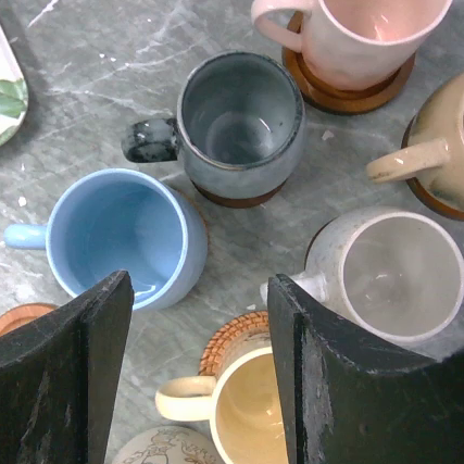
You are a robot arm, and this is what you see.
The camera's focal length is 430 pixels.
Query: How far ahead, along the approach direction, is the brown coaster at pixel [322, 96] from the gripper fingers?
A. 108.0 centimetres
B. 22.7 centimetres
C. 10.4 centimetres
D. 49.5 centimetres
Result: B. 22.7 centimetres
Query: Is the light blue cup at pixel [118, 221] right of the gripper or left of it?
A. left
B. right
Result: A. left
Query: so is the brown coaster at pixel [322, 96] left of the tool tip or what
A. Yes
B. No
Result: B. No
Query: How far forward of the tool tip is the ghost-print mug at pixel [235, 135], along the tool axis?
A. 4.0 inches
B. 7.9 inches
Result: B. 7.9 inches
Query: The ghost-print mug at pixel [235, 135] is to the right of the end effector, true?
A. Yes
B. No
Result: A. Yes
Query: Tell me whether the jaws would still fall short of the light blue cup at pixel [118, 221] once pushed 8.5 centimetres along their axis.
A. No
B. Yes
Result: B. Yes
